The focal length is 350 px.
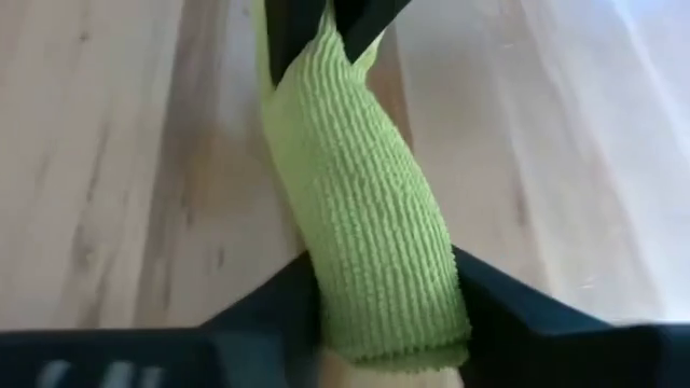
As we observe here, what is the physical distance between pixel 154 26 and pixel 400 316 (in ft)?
0.382

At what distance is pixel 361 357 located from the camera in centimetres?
7.4

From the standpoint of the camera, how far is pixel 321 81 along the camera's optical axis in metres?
0.087

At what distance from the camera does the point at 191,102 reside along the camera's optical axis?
10.6cm

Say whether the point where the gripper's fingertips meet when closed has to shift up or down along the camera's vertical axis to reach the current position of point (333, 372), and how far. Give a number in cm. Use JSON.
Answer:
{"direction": "down", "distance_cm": 2.6}

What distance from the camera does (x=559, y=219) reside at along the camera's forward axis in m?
0.118

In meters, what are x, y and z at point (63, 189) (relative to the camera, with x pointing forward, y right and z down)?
(0.091, -0.075, -0.002)

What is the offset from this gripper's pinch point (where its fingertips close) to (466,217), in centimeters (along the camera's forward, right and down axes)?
(0.2, 2.6, -1.2)

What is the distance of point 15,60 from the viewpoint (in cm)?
10.0

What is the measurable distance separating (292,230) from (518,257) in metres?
0.071

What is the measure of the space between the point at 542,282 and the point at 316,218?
77 mm

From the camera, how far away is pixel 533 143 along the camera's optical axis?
0.127 meters

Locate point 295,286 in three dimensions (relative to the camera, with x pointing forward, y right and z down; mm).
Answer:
(73, -11, 19)

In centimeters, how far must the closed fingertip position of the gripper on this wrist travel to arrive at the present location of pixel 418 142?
3.9

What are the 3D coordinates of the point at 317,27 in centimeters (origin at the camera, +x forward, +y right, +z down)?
(8.9, -0.8, -4.3)

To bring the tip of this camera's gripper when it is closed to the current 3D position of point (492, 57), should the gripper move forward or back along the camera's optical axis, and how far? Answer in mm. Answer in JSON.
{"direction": "forward", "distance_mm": 29}

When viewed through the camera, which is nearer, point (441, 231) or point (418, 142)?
point (441, 231)

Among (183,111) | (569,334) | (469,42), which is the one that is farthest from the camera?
(469,42)

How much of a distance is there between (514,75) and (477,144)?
39 mm

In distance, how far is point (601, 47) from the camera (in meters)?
0.153

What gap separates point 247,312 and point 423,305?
0.116 feet

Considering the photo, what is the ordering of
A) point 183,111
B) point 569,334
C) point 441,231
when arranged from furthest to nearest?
point 183,111 > point 441,231 > point 569,334

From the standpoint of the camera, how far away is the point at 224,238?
0.311ft

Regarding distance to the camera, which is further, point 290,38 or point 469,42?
point 469,42

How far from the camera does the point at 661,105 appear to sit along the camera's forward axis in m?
0.148

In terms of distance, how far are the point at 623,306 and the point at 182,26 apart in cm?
17.0

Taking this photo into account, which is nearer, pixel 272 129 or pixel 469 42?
pixel 272 129
